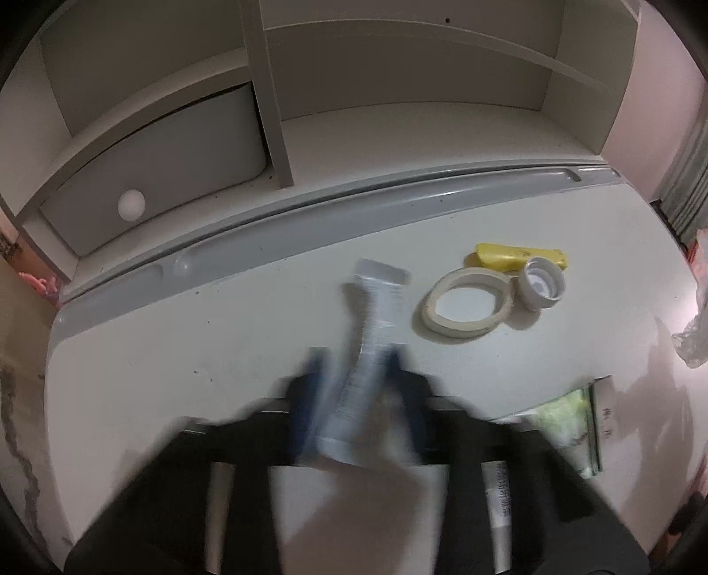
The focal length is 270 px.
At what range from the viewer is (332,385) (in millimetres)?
128

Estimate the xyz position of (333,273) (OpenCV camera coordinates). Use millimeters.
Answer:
(-12, -9, 163)

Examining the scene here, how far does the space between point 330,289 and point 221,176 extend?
13.7 centimetres

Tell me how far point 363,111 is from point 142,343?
13.07 inches

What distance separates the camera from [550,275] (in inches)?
5.65

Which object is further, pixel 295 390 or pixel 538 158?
pixel 538 158

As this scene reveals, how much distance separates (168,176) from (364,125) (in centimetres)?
20.6

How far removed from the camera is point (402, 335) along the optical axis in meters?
0.142

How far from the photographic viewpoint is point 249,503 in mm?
44

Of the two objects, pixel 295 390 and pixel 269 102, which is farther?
pixel 269 102

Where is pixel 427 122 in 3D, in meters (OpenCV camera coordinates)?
(0.086, -0.196, 0.271)

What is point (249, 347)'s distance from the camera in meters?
0.139

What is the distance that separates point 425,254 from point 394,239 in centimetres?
2.3

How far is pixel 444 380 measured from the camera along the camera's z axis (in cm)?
12.9

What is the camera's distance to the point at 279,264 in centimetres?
16.7

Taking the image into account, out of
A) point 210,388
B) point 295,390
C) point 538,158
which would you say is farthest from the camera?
point 538,158

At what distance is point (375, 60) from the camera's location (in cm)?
24.3

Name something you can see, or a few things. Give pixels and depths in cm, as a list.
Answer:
- bench [177, 354]: 13.6 cm
